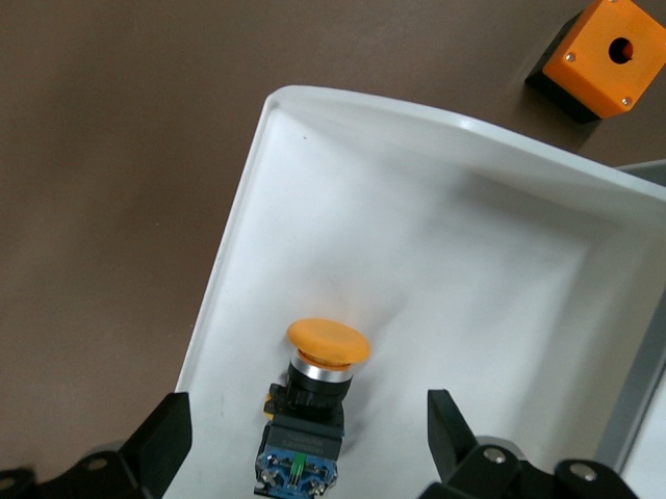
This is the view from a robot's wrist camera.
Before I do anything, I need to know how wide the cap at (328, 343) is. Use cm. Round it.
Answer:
roughly 4 centimetres
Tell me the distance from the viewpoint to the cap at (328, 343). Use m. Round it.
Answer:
roughly 0.17 metres
